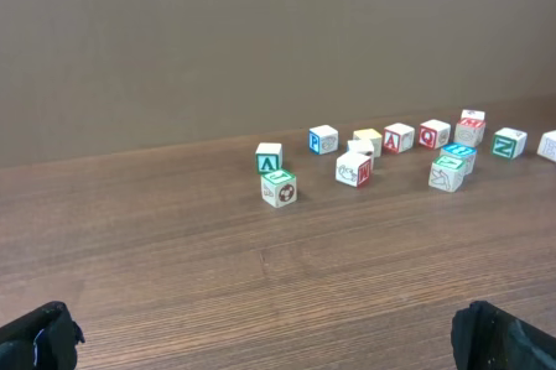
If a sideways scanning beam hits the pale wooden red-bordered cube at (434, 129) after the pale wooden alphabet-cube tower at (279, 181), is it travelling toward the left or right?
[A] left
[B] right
B
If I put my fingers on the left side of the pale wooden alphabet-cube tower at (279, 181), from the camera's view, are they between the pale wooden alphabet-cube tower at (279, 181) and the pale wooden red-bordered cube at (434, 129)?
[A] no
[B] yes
A
